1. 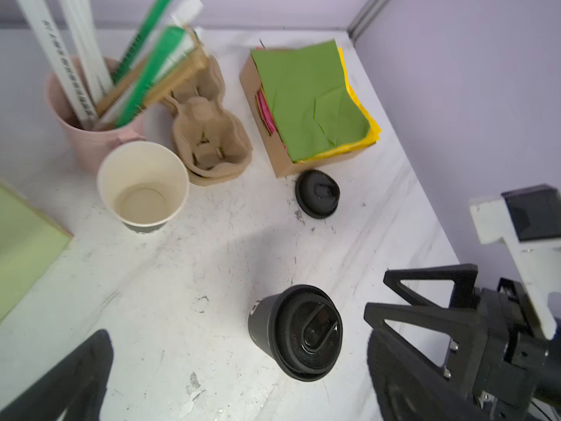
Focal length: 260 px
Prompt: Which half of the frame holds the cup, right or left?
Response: left

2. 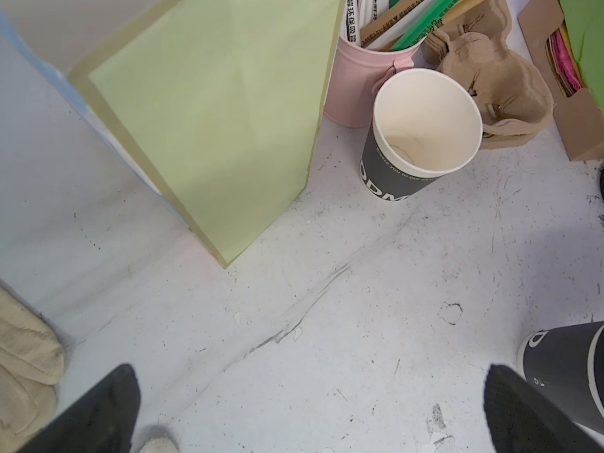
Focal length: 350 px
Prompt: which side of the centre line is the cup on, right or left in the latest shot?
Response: right

